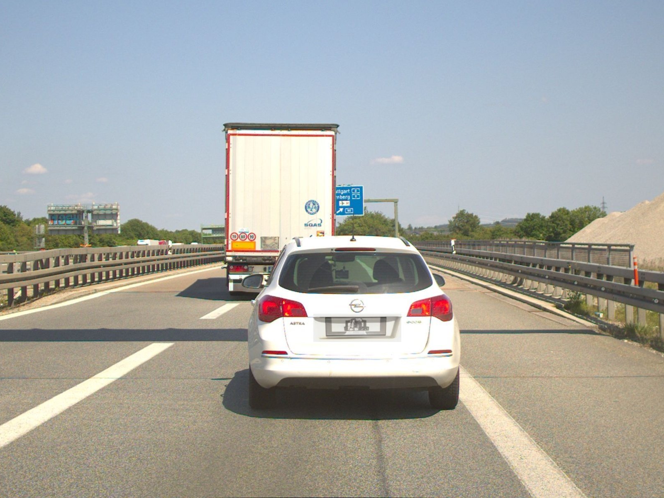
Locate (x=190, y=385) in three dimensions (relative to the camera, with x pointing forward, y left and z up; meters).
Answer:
(13.98, 1.39, -1.33)

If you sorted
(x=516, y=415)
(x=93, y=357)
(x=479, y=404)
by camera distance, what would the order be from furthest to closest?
1. (x=93, y=357)
2. (x=479, y=404)
3. (x=516, y=415)

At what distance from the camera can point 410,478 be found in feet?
28.9

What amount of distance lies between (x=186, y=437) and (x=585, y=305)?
18.1 m

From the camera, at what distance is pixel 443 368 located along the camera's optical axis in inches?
417

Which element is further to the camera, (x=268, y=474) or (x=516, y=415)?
(x=516, y=415)

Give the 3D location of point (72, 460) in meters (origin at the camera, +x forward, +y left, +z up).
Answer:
(9.40, 1.71, -1.39)

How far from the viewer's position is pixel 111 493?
8134 mm

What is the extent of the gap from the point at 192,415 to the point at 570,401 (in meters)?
3.39

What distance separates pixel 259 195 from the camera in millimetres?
32266

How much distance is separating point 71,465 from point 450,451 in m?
2.57

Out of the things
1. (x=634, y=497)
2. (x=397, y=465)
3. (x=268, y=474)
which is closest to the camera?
(x=634, y=497)

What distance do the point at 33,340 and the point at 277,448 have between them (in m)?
10.3

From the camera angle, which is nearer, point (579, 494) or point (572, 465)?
point (579, 494)

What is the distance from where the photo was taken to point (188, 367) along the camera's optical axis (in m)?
16.0

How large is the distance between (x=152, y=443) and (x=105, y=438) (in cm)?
54

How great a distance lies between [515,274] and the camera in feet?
139

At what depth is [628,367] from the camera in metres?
15.8

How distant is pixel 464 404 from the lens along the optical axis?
11.2 m

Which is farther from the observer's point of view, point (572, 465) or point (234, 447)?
point (234, 447)

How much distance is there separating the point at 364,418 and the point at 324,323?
3.80 feet

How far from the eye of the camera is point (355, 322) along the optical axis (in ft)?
34.9

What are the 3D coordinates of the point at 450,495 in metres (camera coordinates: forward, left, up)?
(8.21, -0.68, -1.41)
